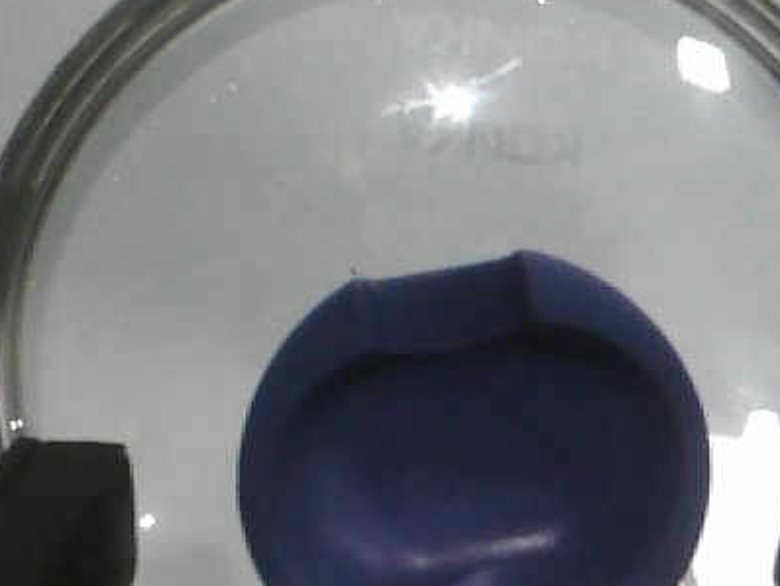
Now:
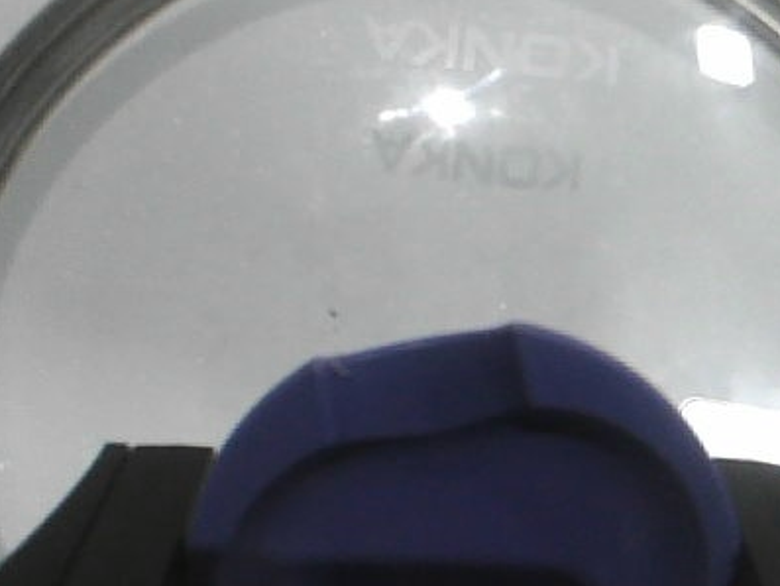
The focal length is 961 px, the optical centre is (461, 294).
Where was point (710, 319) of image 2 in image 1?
[693, 282]
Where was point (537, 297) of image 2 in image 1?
hidden
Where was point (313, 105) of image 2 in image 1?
[342, 90]
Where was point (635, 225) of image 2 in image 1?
[626, 197]
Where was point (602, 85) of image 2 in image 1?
[595, 74]
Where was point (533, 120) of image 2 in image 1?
[535, 104]
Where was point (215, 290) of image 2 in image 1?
[253, 254]
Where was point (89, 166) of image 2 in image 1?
[144, 143]
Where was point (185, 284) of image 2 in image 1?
[227, 249]
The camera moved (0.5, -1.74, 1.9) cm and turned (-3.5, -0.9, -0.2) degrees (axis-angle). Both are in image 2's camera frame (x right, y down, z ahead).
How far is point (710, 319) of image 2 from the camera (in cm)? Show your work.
Match in image 1: (693, 282)
Lens distortion: small
With the camera's turn undone = (693, 282) rotated by (3.5, 0.9, 0.2) degrees = (710, 224)
Shift in y = 224 - 319 = -95 px
Pixels from centre = 224 - 294 = -70 px
Depth = (focal length * move down - pixels from centre * move ahead) / shift = (961 * (-1.74) - (-70) * 1.9) / (-95) = (-1672.14 - (-133)) / (-95) = -1539.14 / (-95) = 16.2 cm
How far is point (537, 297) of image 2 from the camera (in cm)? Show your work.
Match in image 1: hidden, so can't triangulate
Depth ~ 16.0 cm
